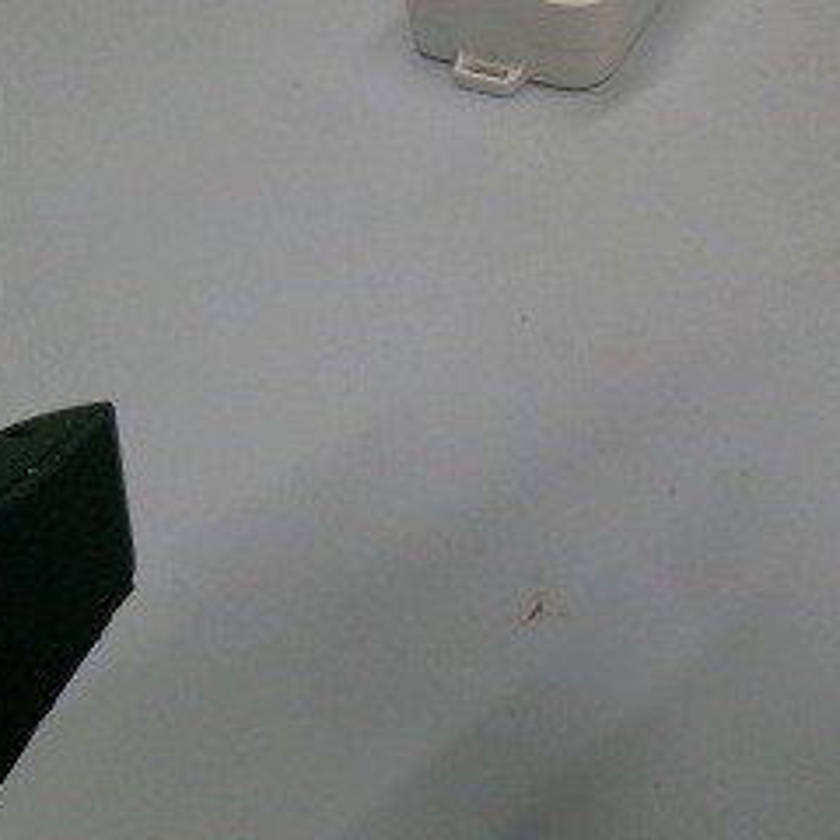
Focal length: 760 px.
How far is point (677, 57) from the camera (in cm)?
23.6
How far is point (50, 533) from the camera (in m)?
0.075
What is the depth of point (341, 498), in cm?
17.1
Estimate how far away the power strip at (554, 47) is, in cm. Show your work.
Actual span ≈ 6.7 cm
Edge pixels: (418, 47), (631, 47)
Apparent span = 631 - 418 = 213 px
Distance from the camera = focal length · actual span / apparent span = 760 · 6.7 / 213 = 23.9 cm
